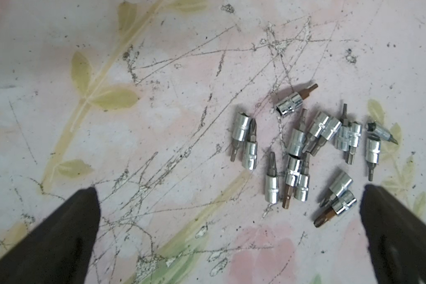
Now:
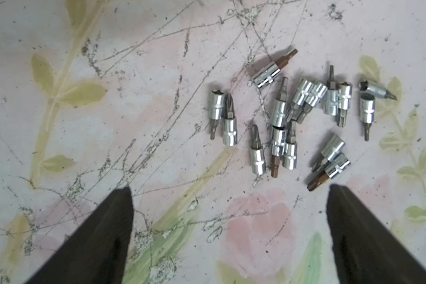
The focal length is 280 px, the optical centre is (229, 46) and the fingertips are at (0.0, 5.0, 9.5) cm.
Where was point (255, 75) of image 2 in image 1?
[280, 103]
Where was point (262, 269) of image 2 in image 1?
out of view
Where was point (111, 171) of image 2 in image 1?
[127, 184]
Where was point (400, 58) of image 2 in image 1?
[401, 106]
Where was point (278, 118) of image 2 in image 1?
[296, 147]
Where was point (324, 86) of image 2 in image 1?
[339, 122]
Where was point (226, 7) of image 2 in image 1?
[260, 37]
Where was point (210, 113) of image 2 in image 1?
[234, 134]
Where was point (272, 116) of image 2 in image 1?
[290, 145]
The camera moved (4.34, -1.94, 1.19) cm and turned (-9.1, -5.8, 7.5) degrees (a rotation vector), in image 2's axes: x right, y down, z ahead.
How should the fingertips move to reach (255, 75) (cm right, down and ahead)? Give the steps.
Same point in image 1: (280, 103)
Lens distortion: small
Corrected for the turn = (280, 103) rotated by (9.1, 5.8, -7.5) degrees = (313, 50)
Shift in x = 313 - 255 = 58 px
Pixels from centre = 313 - 229 = 84 px
Depth = (focal length × move right - pixels from centre × move ahead) / shift = (280 × 4.34 - 84 × 1.19) / 58 = (1215.2 - 99.96) / 58 = 1115.24 / 58 = 19.2 cm
Right of the camera = (x - centre x) × depth / focal length = (255 - 229) × 19.2 / 280 = 1.8 cm
Down from the camera = (y - centre y) × depth / focal length = (75 - 46) × 19.2 / 280 = 2.0 cm
From the fingertips = (right, down, depth) - fingertips = (1.8, 2.0, 19.2) - (0.0, 5.0, 9.5) = (1.8, -3.0, 9.7) cm
Would the fingertips close on that exact spot? no
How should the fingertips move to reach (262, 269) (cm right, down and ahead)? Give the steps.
Same point in image 1: out of view, so can't triangulate
Estimated depth ≈ 22.8 cm
Right of the camera ≈ 2.6 cm
Down from the camera ≈ 17.0 cm
From the fingertips = (right, down, depth) - fingertips = (2.6, 17.0, 22.8) - (0.0, 5.0, 9.5) = (2.6, 12.0, 13.3) cm
Would the fingertips close on that exact spot? no
